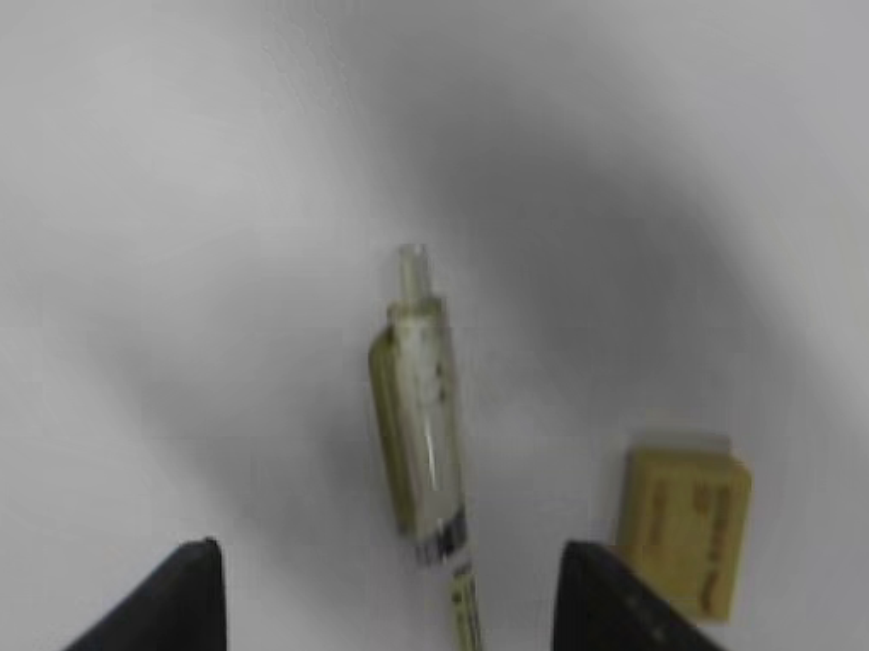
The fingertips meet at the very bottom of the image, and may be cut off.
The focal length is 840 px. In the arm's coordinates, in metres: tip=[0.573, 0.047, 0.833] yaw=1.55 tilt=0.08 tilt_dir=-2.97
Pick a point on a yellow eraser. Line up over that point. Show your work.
Yellow eraser: at (685, 498)
Going straight down, the gripper lands at: (389, 474)
Gap right in the picture: about 0.060 m
Gap up in the picture: about -0.003 m
Picture right, in the arm's axes = (cos(yaw), sin(yaw)) = (cos(1.55), sin(1.55)) = (0.021, 1.000)
Picture up, in the arm's axes = (-sin(yaw), cos(yaw)) = (-1.000, 0.021)
Move = gap right * picture right + gap up * picture up = 0.060 * (0.021, 1.000) + (-0.003) * (-1.000, 0.021) = (0.004, 0.060) m
New position = tip + move = (0.573, 0.047) + (0.004, 0.060) = (0.577, 0.107) m
Length of the move = sqrt(0.004^2 + 0.060^2) = 0.060 m
Lined up already (within 0.02 m)? 0.060 >= 0.02, so no
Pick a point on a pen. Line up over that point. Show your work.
Pen: at (413, 367)
Going straight down, the gripper lands at: (389, 474)
Gap right in the picture: about 0.005 m
Gap up in the picture: about 0.023 m
Picture right, in the arm's axes = (cos(yaw), sin(yaw)) = (cos(1.55), sin(1.55)) = (0.021, 1.000)
Picture up, in the arm's axes = (-sin(yaw), cos(yaw)) = (-1.000, 0.021)
Move = gap right * picture right + gap up * picture up = 0.005 * (0.021, 1.000) + 0.023 * (-1.000, 0.021) = (-0.023, 0.005) m
New position = tip + move = (0.573, 0.047) + (-0.023, 0.005) = (0.550, 0.052) m
Length of the move = sqrt((-0.023)^2 + 0.005^2) = 0.024 m
Lined up already (within 0.02 m)? 0.024 >= 0.02, so no
